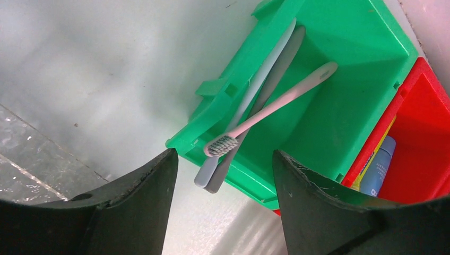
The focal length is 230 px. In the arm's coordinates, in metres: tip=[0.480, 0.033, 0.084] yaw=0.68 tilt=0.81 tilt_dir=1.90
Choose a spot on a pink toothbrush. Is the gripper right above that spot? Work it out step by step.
Pink toothbrush: pixel (225, 143)
Going straight down, the gripper lands at: (219, 154)
Gap right in the picture: about 0.005 m
Gap up in the picture: about 0.008 m
Picture right, in the arm's axes = (cos(yaw), sin(yaw)) = (cos(0.68), sin(0.68)) = (0.778, 0.629)
Picture up, in the arm's axes = (-sin(yaw), cos(yaw)) = (-0.629, 0.778)
Move = gap right * picture right + gap up * picture up = 0.005 * (0.778, 0.629) + 0.008 * (-0.629, 0.778) = (-0.001, 0.009) m
Target = tip + move = (0.480, 0.033) + (-0.001, 0.009) = (0.479, 0.042) m
Distance to move = sqrt((-0.001)^2 + 0.009^2) = 0.009 m
Lined up (within 0.02 m)? 0.009 < 0.02, so yes
